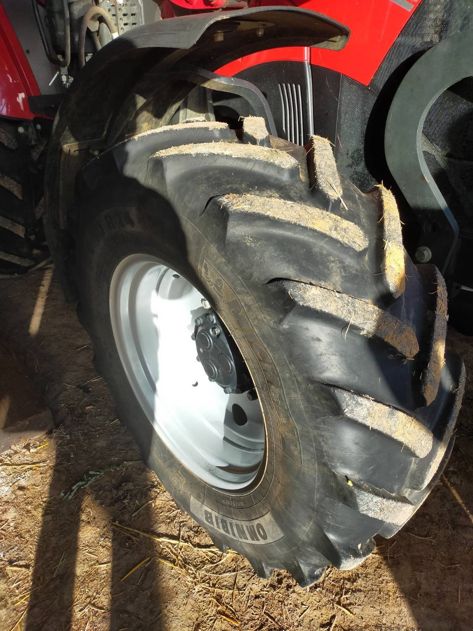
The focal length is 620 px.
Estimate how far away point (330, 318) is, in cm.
118.5
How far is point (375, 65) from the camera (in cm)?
147.3
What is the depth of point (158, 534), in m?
1.793
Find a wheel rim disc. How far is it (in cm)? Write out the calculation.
Pixel: (181, 377)
Opposite edges: (122, 260), (239, 489)
Span in pixels = sqrt((239 - 122)^2 + (489 - 260)^2) = 257 px
Real span ≈ 76.9 cm
Distance from the camera = focal length * real span / span in pixels = 620 * 76.9 / 257 = 185.5 cm
